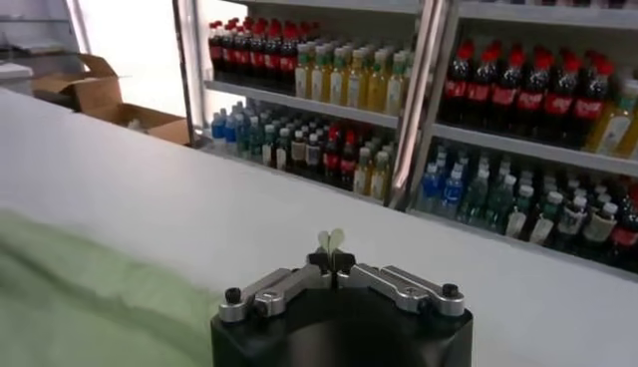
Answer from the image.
Could you estimate how far the spot at pixel (272, 253) is from the camera?
Seen from the camera, the spot at pixel (272, 253) lies at a depth of 384 mm.
At what distance from the camera does the spot at pixel (441, 245) appear?
The distance from the camera to the spot at pixel (441, 245) is 415 mm.
Now find how far the spot at pixel (441, 245) is from the spot at pixel (272, 253).
Taking depth into account, the spot at pixel (272, 253) and the spot at pixel (441, 245) are 209 mm apart.
